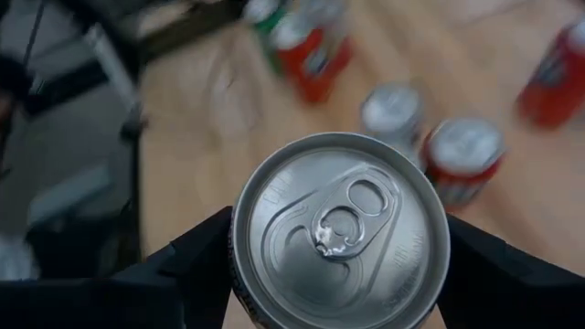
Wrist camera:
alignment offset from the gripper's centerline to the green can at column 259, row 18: 62 mm left, then 105 mm up
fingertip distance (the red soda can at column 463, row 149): 192 mm
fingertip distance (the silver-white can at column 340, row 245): 23 mm
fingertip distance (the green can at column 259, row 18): 394 mm
